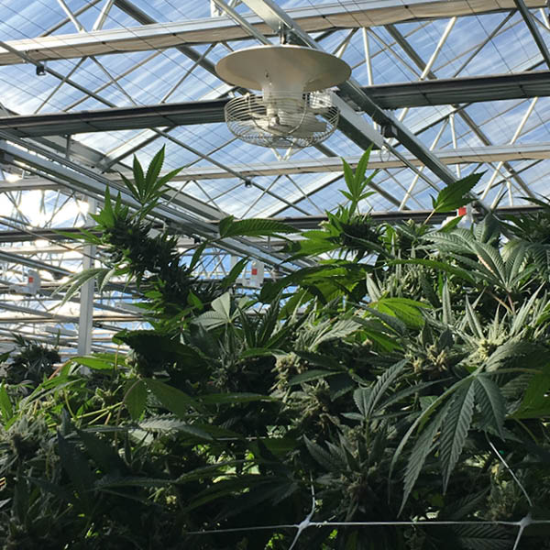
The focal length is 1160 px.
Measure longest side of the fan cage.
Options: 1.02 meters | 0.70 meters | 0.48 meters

0.48 meters

